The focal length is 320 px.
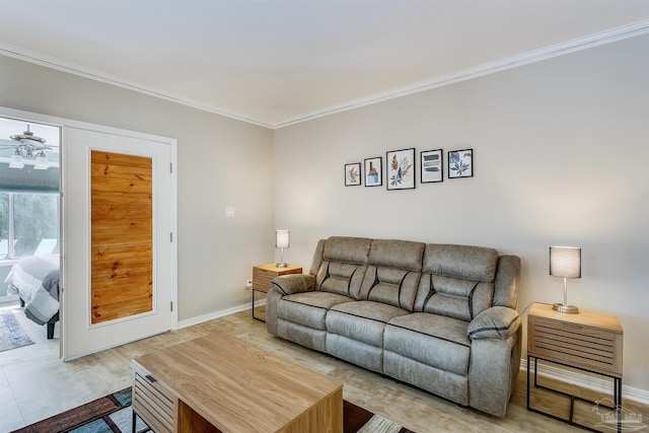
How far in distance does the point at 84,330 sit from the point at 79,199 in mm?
1212

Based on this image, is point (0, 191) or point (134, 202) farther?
point (0, 191)

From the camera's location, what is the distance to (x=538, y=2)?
2.02m

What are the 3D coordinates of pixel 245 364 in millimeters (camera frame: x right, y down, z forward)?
(-466, 878, 1876)

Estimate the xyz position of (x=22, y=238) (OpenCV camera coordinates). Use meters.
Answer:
(-4.94, 0.37, 5.18)

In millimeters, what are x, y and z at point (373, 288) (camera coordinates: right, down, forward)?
(489, 716, 3145)

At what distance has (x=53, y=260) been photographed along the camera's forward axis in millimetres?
4211

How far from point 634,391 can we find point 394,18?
10.3 feet

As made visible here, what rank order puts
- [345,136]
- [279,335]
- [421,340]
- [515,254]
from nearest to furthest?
[421,340], [515,254], [279,335], [345,136]

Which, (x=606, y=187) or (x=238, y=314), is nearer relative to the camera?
(x=606, y=187)

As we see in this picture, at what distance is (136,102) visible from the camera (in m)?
3.29

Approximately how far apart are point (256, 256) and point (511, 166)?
330cm

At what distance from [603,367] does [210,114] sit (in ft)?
14.2

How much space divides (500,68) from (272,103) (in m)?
2.45

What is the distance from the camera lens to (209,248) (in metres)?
3.96

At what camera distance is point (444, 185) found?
3.14 meters

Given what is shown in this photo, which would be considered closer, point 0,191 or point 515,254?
point 515,254

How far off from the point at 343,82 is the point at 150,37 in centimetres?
175

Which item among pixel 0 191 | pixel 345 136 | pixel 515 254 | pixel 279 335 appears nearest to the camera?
pixel 515 254

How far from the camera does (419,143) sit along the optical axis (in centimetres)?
332

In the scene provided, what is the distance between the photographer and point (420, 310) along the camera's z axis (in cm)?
278

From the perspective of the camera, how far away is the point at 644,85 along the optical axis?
2242 mm

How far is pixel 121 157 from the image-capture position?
3158 mm
